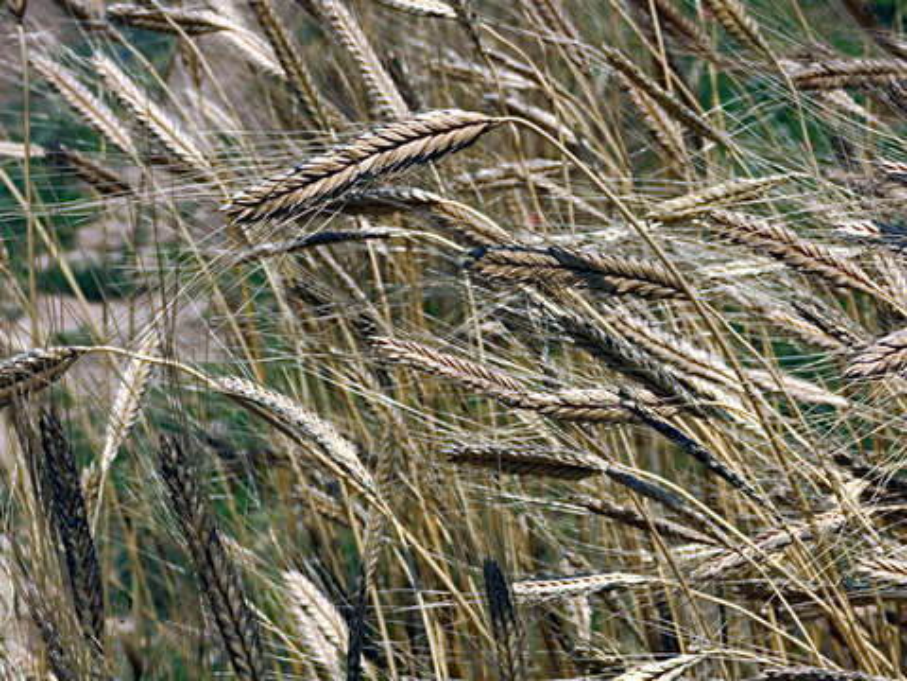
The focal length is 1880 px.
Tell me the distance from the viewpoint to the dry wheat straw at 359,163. Approx. 0.535 meters
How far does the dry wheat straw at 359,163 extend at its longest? Approx. 0.080 meters
